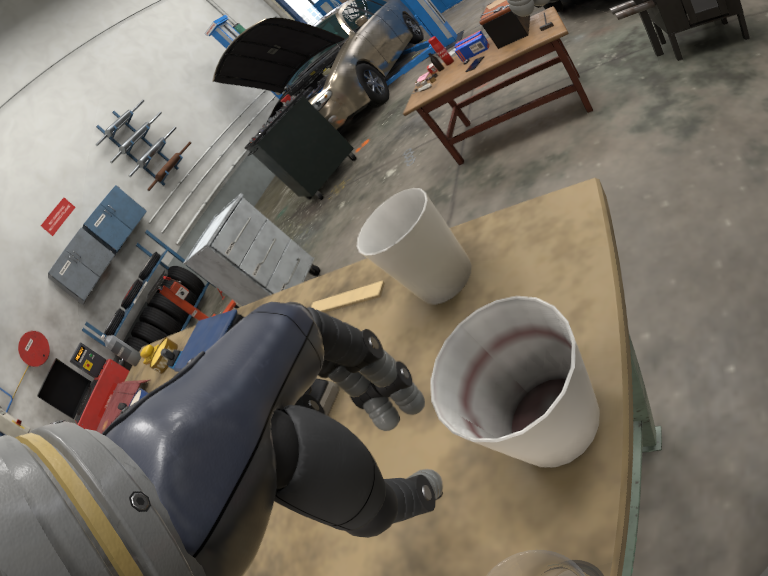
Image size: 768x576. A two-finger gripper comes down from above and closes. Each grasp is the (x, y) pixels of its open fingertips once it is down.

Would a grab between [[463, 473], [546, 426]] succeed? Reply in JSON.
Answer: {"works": false, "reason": "finger_hits_object"}

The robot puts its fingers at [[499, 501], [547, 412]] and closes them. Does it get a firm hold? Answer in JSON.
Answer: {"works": false, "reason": "slips"}

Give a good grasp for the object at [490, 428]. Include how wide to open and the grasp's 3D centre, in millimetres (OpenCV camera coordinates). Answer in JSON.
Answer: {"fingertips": [[481, 495], [523, 407]], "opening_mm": 56, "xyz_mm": [68, 92, 200]}

